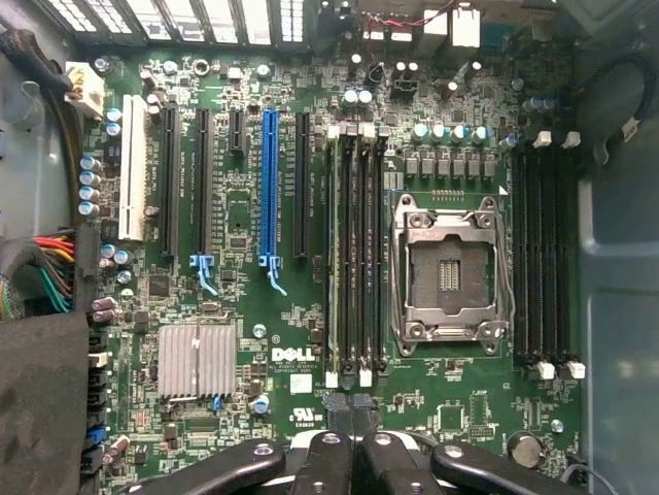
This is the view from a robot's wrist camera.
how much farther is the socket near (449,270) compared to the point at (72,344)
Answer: 5.7 cm
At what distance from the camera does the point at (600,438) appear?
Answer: 25.7 cm
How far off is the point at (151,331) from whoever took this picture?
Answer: 25.2 cm
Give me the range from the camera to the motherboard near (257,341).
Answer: 25.7 cm
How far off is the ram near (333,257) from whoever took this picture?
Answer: 24.4 cm
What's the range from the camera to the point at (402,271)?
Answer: 26.4 cm
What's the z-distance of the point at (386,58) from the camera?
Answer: 27.0 cm
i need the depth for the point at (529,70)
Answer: 28.1 cm
